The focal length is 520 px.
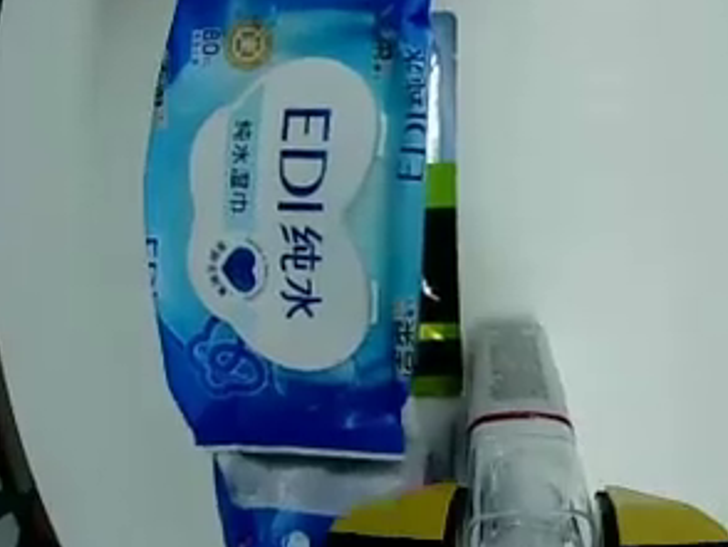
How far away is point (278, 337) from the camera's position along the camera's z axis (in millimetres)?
194

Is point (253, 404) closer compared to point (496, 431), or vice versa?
point (496, 431)

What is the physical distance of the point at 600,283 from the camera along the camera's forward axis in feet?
0.650

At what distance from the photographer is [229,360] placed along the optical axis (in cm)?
20.2

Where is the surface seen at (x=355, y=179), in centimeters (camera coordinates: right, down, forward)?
(-0.4, -3.2, 17.9)

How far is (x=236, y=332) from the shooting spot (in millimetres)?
198

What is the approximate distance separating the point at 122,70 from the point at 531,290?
0.732 ft

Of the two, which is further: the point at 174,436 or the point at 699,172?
the point at 174,436

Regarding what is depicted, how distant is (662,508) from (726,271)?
0.494 ft

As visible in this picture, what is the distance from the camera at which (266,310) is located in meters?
0.193

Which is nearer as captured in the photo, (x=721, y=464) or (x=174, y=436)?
(x=721, y=464)

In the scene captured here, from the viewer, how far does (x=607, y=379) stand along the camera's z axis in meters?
0.202

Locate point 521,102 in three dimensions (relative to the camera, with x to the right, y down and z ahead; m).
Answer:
(0.061, -0.069, 0.197)

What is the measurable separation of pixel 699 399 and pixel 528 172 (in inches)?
5.07

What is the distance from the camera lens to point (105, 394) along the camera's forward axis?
0.253 m

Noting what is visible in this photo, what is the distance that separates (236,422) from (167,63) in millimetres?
142

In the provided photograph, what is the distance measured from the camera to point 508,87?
19.7 cm

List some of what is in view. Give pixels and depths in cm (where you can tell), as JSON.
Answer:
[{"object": "blue wipes packet", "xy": [288, 214], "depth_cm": 18.5}, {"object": "clear plastic tube", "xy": [521, 476]}]
